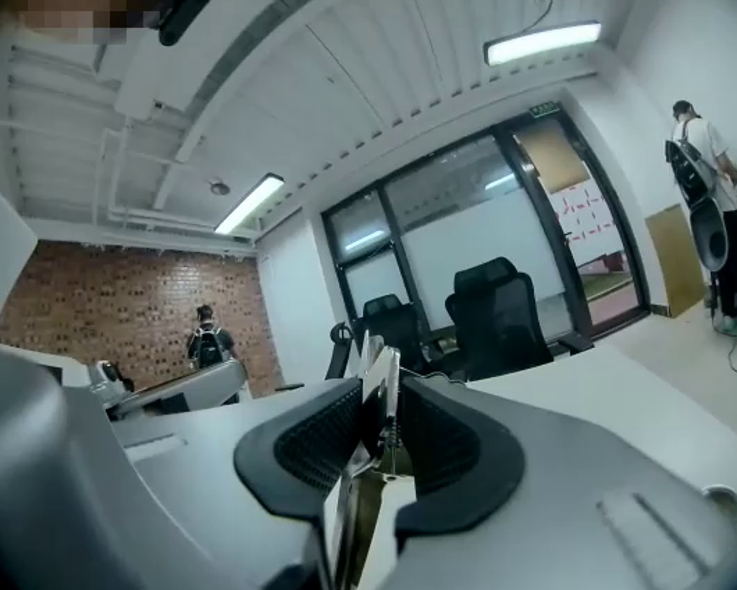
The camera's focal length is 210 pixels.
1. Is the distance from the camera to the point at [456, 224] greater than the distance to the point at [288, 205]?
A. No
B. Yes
A
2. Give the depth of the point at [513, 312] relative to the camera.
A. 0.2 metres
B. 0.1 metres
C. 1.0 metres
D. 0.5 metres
C
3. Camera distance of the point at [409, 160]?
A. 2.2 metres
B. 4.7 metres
A
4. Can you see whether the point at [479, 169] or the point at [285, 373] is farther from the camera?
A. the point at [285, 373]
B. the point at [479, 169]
A
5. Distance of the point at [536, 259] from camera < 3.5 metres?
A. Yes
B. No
A
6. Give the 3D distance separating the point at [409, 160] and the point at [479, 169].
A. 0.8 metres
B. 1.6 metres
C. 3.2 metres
A
